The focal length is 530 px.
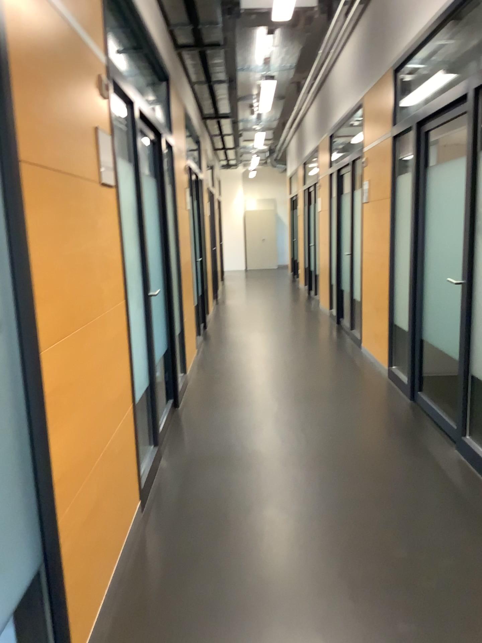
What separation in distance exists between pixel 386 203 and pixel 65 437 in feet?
12.2

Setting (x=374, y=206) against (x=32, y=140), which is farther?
(x=374, y=206)

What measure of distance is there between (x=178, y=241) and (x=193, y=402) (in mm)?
1417

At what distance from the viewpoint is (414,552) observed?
225 centimetres

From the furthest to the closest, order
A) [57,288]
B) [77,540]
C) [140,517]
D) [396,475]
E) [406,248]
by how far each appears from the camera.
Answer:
[406,248], [396,475], [140,517], [77,540], [57,288]

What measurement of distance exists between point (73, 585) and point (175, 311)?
2957mm

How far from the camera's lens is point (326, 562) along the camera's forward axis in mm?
2207

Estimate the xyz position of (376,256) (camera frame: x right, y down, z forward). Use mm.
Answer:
(1223, -576, 4852)

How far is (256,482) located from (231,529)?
469mm

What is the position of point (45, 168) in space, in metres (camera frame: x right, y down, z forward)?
(-0.56, -0.43, 1.52)

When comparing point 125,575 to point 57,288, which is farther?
point 125,575

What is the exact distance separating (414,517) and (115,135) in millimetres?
2349

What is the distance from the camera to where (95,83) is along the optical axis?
2.11 meters

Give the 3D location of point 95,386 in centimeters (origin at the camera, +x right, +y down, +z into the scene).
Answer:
(-54, 25, 196)

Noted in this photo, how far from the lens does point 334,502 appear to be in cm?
268

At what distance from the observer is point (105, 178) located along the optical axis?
7.18 ft

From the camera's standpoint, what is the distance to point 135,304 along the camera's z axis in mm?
2965

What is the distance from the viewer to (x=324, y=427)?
3.67 m

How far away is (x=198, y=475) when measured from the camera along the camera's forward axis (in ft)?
9.97

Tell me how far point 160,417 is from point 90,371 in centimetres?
197

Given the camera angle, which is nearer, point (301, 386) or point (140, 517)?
point (140, 517)

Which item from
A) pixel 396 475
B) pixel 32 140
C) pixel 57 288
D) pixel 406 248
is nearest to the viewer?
pixel 32 140

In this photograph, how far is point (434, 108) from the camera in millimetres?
3404
